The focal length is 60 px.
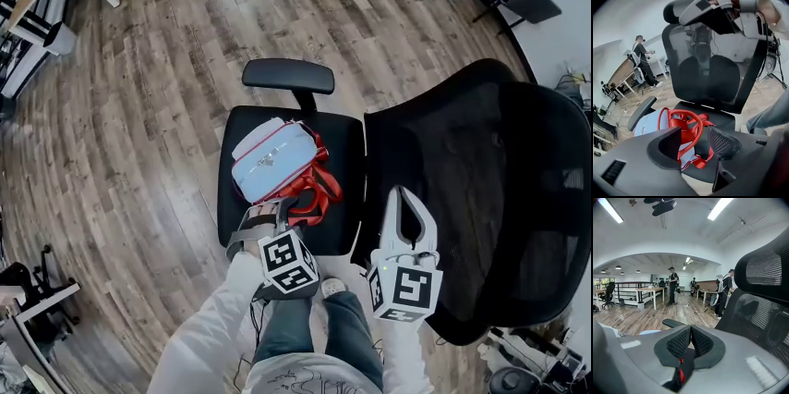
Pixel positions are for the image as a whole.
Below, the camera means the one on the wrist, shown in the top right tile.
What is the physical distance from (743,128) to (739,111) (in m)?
0.717

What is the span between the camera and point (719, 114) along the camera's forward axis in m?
0.376

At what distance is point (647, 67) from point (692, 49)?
69.18 inches

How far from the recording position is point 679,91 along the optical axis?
39.8cm

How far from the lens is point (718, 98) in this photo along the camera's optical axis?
0.984 ft

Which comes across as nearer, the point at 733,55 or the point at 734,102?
the point at 733,55

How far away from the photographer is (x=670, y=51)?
0.266 m

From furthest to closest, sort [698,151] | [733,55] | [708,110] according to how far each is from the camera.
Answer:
[708,110] > [698,151] > [733,55]

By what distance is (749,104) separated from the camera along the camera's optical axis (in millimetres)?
824

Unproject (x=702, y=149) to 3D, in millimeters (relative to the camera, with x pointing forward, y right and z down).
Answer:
(266, 61, 297)

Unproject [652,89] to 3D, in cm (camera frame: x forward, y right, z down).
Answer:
(176.3, -129.0, -28.4)

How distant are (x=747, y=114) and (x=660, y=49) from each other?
3062 millimetres

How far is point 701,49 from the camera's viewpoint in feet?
0.666

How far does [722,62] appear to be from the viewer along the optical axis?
0.196 metres

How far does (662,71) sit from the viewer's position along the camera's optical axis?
5.788ft

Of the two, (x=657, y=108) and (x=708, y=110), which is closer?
(x=708, y=110)

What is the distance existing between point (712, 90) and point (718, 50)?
189 mm
